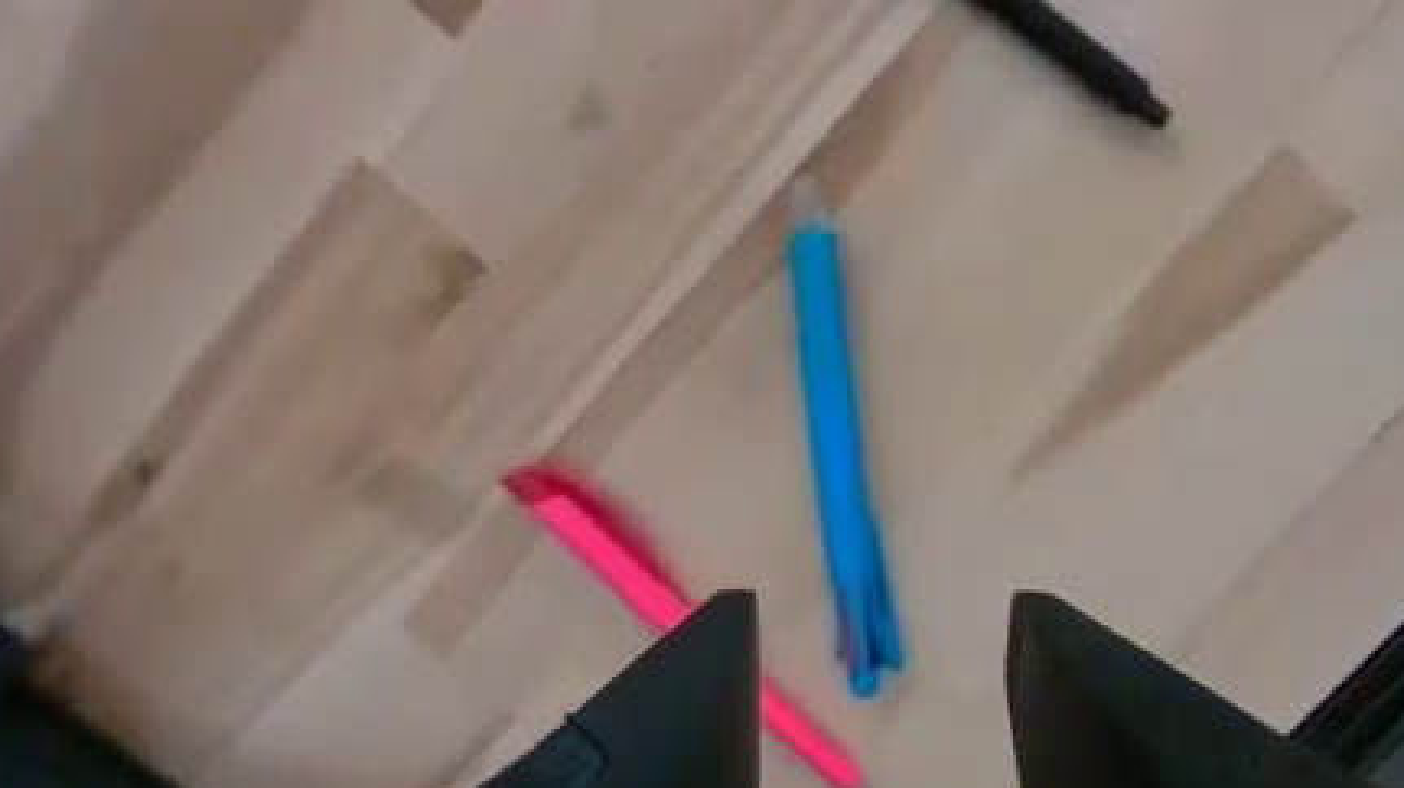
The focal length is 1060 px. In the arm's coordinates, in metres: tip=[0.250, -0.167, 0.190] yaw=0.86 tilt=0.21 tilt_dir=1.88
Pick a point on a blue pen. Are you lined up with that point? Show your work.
Blue pen: at (838, 457)
Spot straight below the gripper: (766, 418)
Gap right in the picture ~ 0.019 m
Gap up in the picture ~ -0.010 m
Picture right, in the arm's axes = (cos(yaw), sin(yaw)) = (cos(0.86), sin(0.86)) = (0.652, 0.758)
Picture up, in the arm's axes = (-sin(yaw), cos(yaw)) = (-0.758, 0.652)
Move = gap right * picture right + gap up * picture up = 0.019 * (0.652, 0.758) + (-0.010) * (-0.758, 0.652) = (0.020, 0.008) m
New position = tip + move = (0.250, -0.167) + (0.020, 0.008) = (0.270, -0.159) m
Distance to move = sqrt(0.020**2 + 0.008**2) = 0.022 m
Lined up (within 0.02 m)? 0.022 >= 0.02, so no
